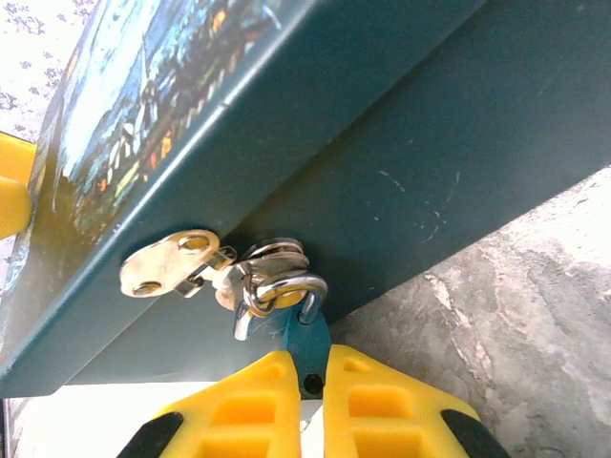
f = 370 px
How far is the padlock @ (307,346) from me, looking through this camera in m? Answer: 0.092m
How far from the camera would you say pixel (103,394) is in m? Answer: 0.228m
The starry-night painted box @ (382,143) from the padlock @ (307,346), distance in m? Answer: 0.055m
How far off is the starry-night painted box @ (382,143) from whoever took this picture in m? Answer: 0.060m
depth of pixel (581,248)
(Unit: m) Answer: 0.077m
what depth is the brass hasp @ (173,264) at
(Unit: m) Answer: 0.062m
Along the viewing direction, how far away is pixel (197,300) in m? Answer: 0.086m
Depth of pixel (410,326) from the viewer in m? Answer: 0.099m
